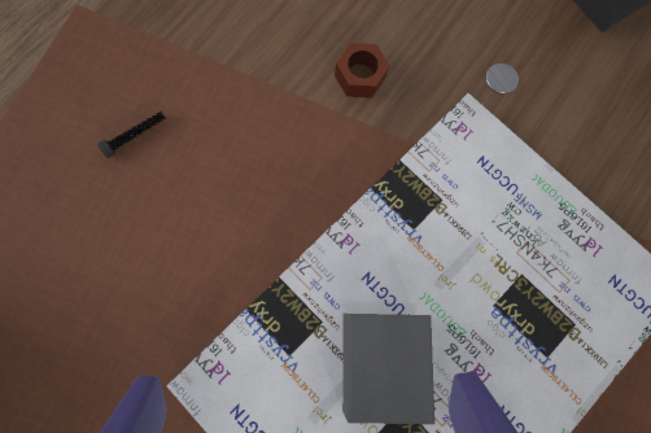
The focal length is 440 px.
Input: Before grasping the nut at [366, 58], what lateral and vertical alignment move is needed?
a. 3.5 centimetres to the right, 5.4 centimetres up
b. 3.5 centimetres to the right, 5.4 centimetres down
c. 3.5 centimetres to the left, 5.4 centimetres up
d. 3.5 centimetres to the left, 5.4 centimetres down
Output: a
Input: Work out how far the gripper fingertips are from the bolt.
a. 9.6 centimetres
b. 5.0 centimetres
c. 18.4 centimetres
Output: c
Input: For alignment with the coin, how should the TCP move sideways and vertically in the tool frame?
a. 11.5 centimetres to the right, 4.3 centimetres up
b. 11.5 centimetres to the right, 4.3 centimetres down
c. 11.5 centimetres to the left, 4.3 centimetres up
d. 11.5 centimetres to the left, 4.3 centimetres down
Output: a
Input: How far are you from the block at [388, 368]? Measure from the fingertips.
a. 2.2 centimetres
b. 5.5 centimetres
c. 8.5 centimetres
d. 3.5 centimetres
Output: c
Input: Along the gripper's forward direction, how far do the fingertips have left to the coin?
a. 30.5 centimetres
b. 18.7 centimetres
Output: b
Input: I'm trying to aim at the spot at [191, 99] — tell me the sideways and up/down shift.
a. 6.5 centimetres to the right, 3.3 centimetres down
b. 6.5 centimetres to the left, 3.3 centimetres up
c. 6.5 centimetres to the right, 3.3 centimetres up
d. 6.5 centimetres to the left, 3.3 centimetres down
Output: b
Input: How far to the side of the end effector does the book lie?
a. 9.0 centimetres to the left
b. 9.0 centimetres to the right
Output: b
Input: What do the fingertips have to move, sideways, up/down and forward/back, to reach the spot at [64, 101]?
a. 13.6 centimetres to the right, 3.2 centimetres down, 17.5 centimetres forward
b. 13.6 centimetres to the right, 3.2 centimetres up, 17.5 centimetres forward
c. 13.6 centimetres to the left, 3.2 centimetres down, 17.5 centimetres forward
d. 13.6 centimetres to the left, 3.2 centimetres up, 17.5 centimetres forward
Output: d
